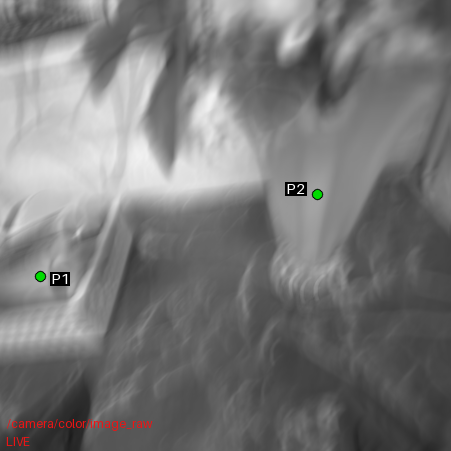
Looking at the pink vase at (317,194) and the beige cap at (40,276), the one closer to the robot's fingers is the pink vase.
